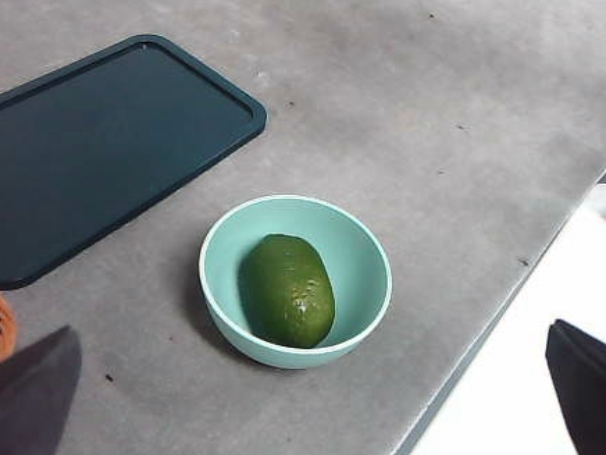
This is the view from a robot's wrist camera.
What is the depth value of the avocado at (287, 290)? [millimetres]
392 mm.
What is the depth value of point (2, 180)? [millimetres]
465 mm.
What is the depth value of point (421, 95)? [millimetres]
625 mm.
